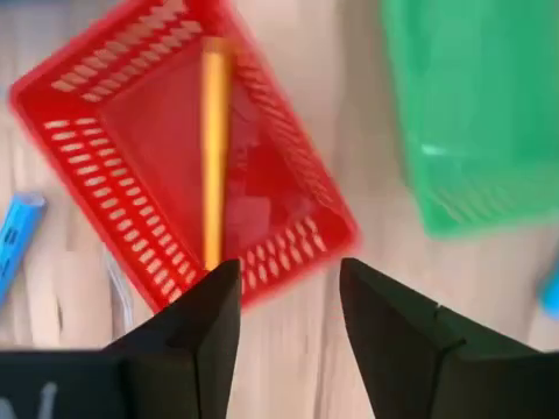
<question>What's the camera's distance to the spot at pixel (113, 137)?</question>
<answer>0.228 meters</answer>
<question>distance from camera to the red basket at (118, 129)?</question>
<answer>0.228 meters</answer>
<question>What distance is the spot at pixel (171, 242) from the camera at?</question>
<answer>0.233 meters</answer>
<question>what is distance of the spot at pixel (39, 314) to the camera</question>
<answer>0.254 meters</answer>
